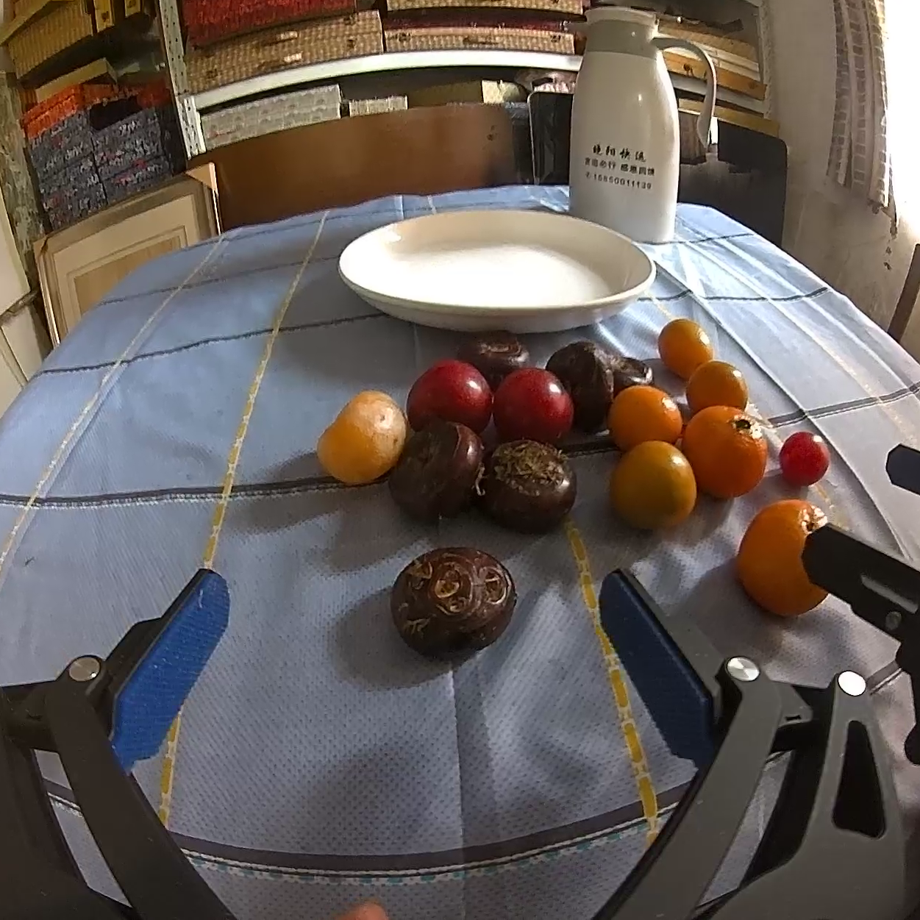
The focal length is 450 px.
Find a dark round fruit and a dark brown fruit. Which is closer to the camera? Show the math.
Dark round fruit: pixel (527, 483), depth ≈ 17.2 cm
Dark brown fruit: pixel (454, 599), depth ≈ 13.9 cm
Depths: 13.9 < 17.2
Closer: dark brown fruit
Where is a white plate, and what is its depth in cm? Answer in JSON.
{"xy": [519, 270], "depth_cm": 36.6}
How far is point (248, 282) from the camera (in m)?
0.435
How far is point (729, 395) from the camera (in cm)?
19.6
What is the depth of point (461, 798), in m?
0.107
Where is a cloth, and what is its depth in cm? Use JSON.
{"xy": [339, 768], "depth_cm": 11.7}
